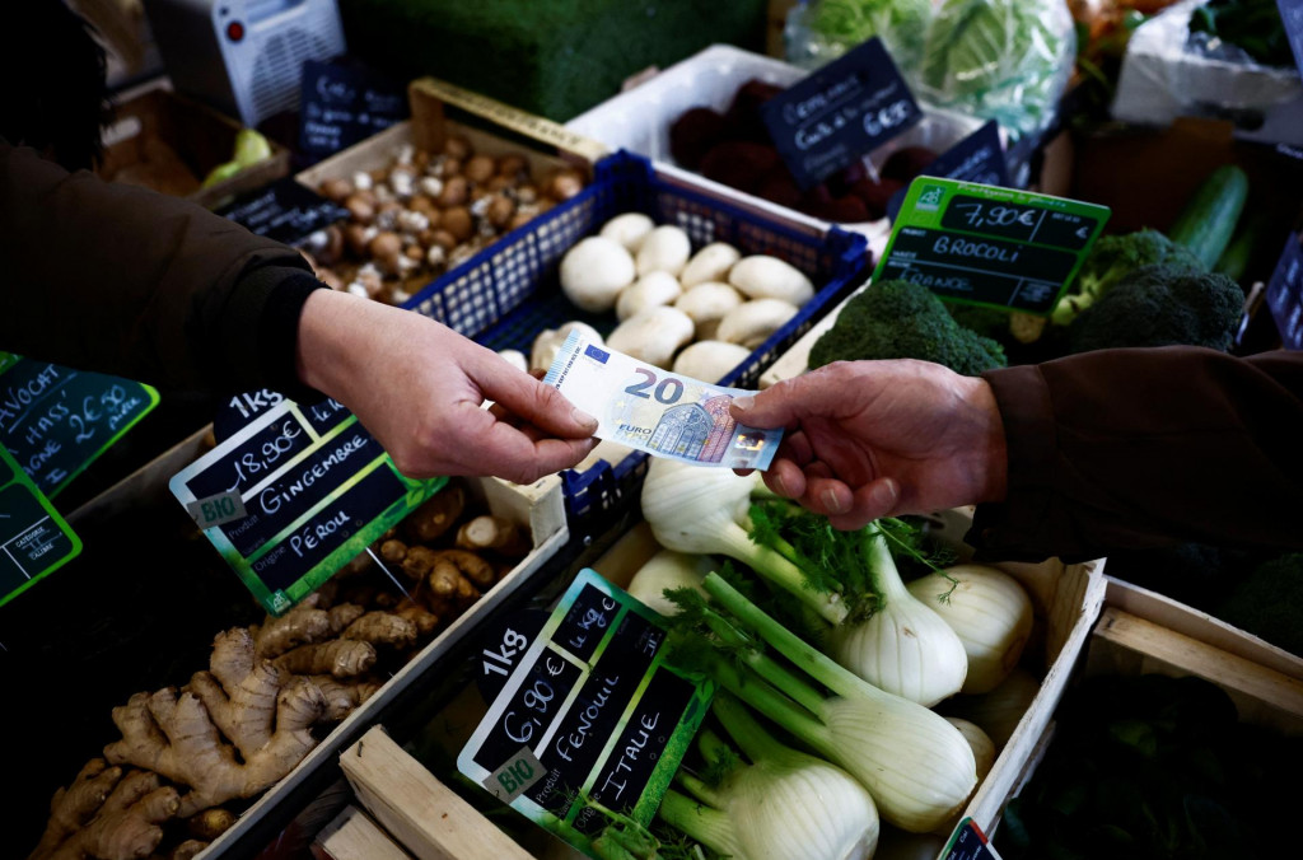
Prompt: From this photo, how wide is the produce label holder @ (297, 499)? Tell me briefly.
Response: The produce label holder @ (297, 499) measures 14.5 cm across.

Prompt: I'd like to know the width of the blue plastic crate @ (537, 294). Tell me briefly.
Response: The span of the blue plastic crate @ (537, 294) from edge to edge is 29.1 cm.

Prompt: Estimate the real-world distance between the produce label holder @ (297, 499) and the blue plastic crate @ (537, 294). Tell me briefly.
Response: distance from the produce label holder @ (297, 499) to the blue plastic crate @ (537, 294) is roughly 42.8 cm

